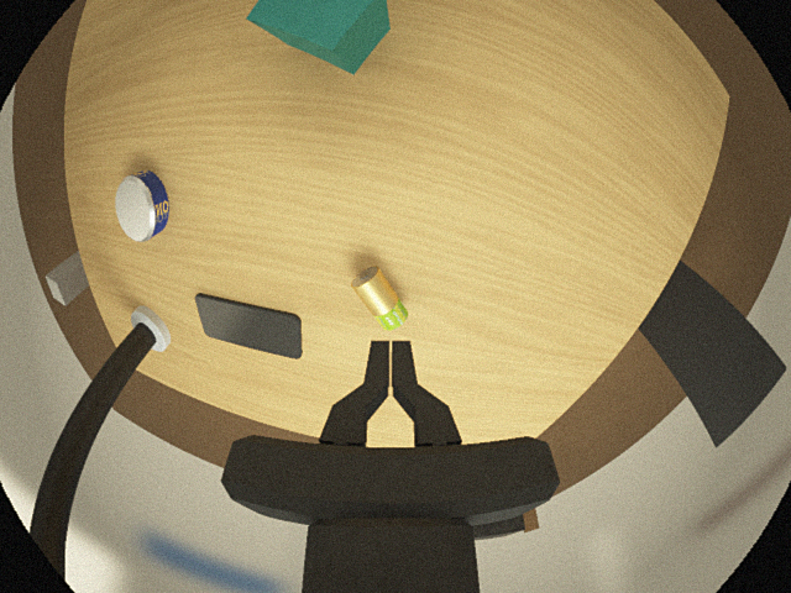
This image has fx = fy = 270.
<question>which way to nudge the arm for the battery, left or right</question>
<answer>left</answer>
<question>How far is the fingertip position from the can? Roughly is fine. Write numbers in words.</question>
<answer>thirty-one centimetres</answer>
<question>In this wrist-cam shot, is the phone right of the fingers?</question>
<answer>nope</answer>
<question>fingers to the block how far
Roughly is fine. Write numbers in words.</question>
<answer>nineteen centimetres</answer>
